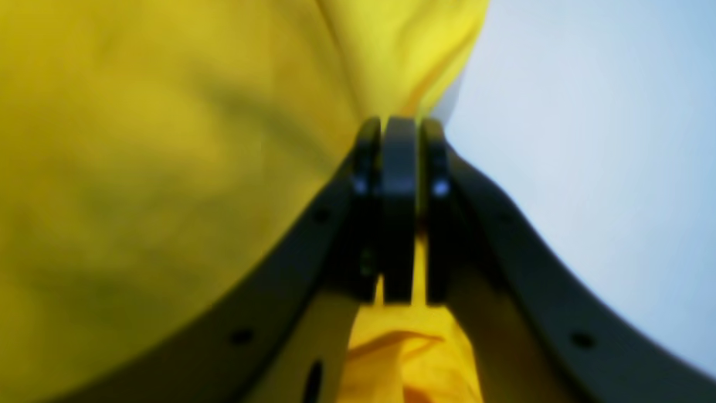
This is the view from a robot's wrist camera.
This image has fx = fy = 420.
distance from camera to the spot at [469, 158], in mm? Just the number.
196
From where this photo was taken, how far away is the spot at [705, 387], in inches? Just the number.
1.8
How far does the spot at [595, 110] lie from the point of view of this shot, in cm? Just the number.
19.3
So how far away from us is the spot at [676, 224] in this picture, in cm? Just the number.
20.0
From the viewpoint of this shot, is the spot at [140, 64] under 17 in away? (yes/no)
yes
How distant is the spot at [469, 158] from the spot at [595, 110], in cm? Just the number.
6.8
